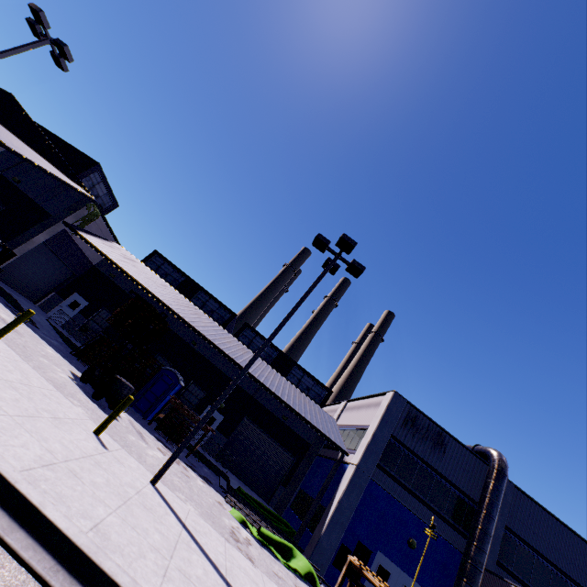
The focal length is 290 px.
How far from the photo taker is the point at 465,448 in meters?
18.2

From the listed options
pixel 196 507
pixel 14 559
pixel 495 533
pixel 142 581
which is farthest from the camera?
pixel 495 533

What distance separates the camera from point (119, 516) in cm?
514

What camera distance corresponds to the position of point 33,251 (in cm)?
1984

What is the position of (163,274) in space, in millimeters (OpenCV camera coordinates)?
(-13024, -1887, 29453)

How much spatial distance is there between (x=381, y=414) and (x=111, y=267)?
80.0ft

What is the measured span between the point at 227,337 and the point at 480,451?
19.0 metres

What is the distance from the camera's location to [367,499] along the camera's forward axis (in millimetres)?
15945

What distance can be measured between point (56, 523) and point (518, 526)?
23.5 meters

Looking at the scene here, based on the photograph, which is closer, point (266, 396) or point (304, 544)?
point (304, 544)

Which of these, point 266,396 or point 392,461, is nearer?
point 392,461

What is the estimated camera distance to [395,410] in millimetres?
18062

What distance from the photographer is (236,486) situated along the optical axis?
1708 cm

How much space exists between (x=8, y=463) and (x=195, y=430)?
480 centimetres

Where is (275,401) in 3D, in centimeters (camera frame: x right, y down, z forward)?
(-146, 878, 2391)

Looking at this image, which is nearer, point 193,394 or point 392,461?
point 392,461

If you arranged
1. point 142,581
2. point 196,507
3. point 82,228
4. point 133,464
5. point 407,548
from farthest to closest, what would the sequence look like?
point 82,228 > point 407,548 > point 196,507 > point 133,464 > point 142,581

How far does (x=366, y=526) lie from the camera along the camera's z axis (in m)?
15.4

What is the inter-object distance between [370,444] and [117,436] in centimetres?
1307

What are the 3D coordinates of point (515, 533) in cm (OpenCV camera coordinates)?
(1276, 1382, 1691)

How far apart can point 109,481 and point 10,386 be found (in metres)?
3.14

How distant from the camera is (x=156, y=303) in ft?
82.0

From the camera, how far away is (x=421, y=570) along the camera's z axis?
49.8ft
